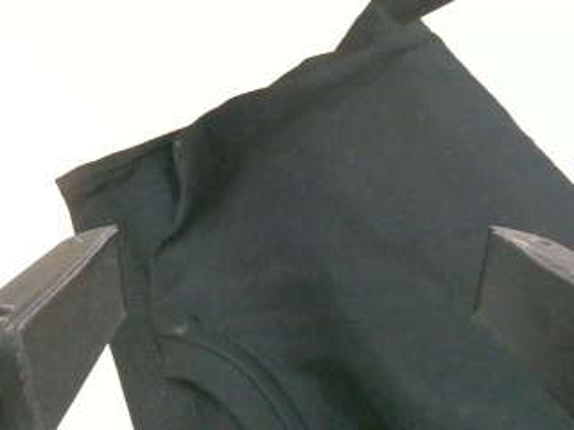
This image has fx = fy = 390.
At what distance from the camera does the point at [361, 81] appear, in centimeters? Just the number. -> 23.9
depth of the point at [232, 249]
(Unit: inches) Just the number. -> 7.4
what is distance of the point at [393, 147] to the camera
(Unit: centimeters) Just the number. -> 21.9
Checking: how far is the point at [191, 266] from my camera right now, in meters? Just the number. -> 0.182
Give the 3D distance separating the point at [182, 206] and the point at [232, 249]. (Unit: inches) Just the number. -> 1.4
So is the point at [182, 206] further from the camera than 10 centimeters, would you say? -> yes
